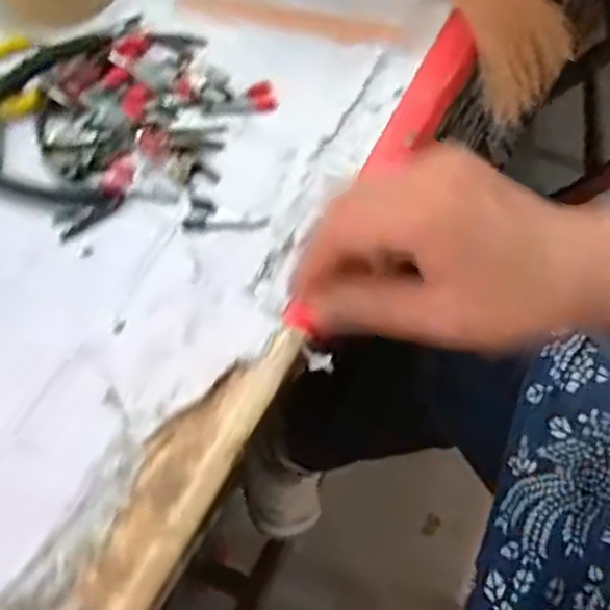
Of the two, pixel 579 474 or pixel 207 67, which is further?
pixel 207 67

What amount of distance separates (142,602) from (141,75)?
1.103 feet

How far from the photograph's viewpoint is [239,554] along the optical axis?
0.968 m

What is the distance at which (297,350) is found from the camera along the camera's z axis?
1.312ft

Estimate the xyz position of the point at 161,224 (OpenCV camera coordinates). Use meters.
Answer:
(-0.078, -0.045, 0.458)

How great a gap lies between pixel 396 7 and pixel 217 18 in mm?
128

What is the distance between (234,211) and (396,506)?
2.322 ft

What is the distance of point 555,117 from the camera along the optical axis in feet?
4.708

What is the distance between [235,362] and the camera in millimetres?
396

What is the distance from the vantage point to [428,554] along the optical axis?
1.058m

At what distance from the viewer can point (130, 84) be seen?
52.6 cm

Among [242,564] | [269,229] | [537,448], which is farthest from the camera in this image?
[242,564]

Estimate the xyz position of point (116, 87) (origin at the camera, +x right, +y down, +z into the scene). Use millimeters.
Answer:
(-116, -138, 524)

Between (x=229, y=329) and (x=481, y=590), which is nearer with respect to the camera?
(x=229, y=329)

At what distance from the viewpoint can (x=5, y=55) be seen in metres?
0.563

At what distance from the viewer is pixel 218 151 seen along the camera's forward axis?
0.488m

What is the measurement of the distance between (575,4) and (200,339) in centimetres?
104.0

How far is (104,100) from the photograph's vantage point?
1.709 feet

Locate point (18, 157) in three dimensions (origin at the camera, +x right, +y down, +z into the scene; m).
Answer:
(-0.168, -0.088, 0.503)

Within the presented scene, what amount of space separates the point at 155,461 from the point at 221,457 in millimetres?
30

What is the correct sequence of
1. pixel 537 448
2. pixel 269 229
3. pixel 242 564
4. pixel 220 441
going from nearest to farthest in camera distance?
pixel 220 441 < pixel 269 229 < pixel 537 448 < pixel 242 564

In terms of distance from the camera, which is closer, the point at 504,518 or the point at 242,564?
the point at 504,518

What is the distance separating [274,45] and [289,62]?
25 mm
